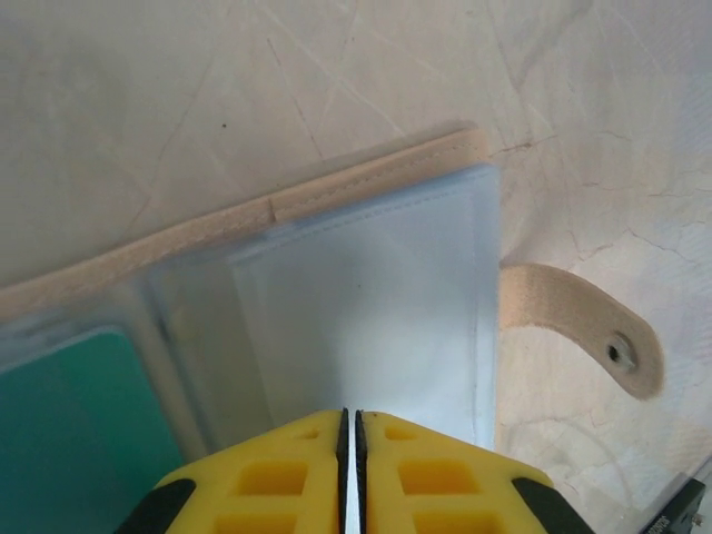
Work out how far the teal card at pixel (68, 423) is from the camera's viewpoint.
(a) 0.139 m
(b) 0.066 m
(b)
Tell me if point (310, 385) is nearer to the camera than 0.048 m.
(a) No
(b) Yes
(a)
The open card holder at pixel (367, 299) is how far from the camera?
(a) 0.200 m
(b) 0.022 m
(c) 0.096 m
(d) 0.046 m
(c)
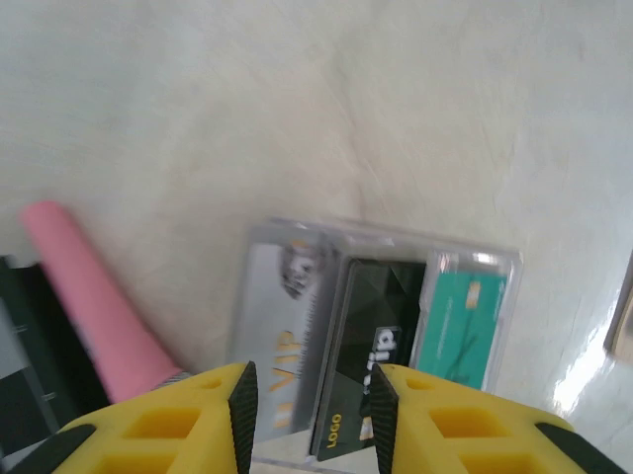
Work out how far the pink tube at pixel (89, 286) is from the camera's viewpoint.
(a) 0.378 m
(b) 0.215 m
(b)
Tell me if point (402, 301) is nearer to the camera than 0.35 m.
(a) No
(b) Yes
(b)
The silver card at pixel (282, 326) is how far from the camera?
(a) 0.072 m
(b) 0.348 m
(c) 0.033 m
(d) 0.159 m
(d)
